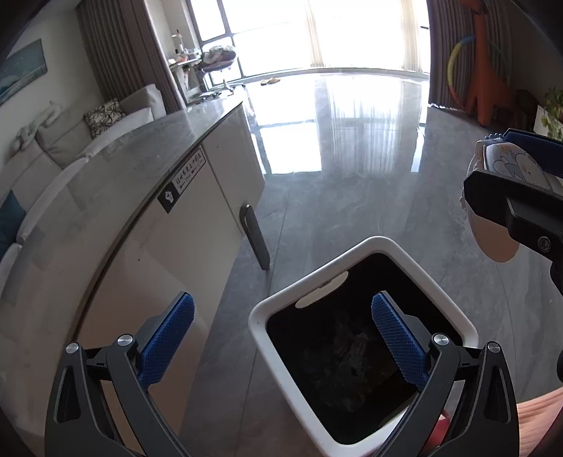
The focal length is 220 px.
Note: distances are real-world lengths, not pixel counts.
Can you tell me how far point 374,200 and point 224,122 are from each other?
55.3 cm

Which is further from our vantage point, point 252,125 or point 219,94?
point 219,94

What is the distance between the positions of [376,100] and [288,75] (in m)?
2.071

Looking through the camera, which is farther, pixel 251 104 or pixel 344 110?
pixel 251 104

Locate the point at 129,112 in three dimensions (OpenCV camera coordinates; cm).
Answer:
(-139.1, -108.4, 143.6)

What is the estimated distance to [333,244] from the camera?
2.016ft

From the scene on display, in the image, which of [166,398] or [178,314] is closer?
[178,314]

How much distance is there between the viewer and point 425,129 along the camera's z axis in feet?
3.364

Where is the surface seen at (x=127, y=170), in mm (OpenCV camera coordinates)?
(-264, -103, 299)

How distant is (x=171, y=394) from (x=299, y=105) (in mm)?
1891

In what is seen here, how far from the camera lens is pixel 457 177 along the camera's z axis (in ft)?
2.292

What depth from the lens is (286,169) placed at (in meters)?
0.936

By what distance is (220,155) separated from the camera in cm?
35.2

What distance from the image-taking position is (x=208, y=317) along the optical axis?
13.20 inches

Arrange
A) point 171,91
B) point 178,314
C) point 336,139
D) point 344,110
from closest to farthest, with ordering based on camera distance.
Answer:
1. point 178,314
2. point 336,139
3. point 344,110
4. point 171,91

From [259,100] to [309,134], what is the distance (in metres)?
1.182

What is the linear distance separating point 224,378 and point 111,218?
0.431 metres

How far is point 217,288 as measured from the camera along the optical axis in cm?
36.5

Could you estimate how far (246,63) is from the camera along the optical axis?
9.414ft

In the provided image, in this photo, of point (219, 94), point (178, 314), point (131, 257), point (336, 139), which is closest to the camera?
point (178, 314)

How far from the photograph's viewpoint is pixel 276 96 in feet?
6.399

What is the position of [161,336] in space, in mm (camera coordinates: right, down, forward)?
(-49, 43, 71)

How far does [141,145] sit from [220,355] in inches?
20.69
